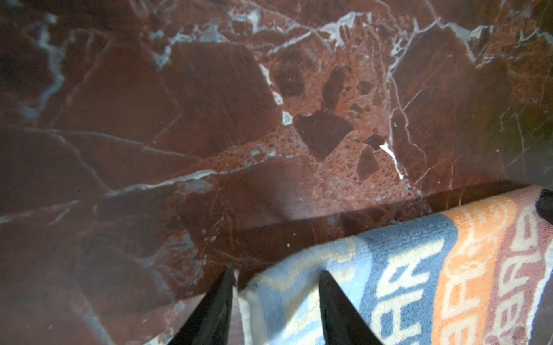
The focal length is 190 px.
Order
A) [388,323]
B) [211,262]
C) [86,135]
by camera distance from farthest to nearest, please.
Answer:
[388,323] → [211,262] → [86,135]

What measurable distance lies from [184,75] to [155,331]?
111 mm

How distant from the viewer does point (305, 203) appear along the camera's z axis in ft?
0.340

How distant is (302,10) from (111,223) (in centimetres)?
11.8

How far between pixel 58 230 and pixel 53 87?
0.164 feet

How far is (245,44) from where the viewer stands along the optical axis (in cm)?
8.2

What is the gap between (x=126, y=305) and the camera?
3.44 inches

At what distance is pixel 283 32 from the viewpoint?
8.6cm

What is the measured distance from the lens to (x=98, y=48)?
0.069m

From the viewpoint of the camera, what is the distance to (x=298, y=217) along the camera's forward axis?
4.10 inches

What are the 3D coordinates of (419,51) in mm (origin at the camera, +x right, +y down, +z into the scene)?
(79, -62, 107)

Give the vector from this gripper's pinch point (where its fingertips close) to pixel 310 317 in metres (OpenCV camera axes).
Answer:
(0.018, 0.020, 0.006)

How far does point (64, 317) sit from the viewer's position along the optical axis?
81mm

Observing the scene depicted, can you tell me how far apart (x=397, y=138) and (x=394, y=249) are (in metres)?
0.059

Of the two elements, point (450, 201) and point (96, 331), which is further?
point (450, 201)

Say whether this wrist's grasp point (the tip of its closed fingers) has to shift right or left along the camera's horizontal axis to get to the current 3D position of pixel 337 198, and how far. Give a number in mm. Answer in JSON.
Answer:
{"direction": "right", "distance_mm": 36}

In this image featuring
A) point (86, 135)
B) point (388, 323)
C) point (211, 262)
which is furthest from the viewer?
point (388, 323)

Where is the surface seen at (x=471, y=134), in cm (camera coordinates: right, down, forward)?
(13.1, -2.3, 13.0)

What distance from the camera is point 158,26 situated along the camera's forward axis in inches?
2.87

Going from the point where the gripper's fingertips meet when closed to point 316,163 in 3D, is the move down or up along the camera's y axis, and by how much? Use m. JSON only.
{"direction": "up", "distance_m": 0.055}

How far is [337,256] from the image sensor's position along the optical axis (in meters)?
0.097

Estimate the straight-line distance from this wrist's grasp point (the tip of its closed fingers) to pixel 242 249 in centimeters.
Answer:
2.2

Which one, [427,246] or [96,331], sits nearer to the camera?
[96,331]

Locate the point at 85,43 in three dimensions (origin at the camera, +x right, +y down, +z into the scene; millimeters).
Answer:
(-67, -42, 68)

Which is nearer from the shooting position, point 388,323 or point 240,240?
point 240,240

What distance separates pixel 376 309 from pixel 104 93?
0.168 m

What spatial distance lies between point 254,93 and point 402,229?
0.355 ft
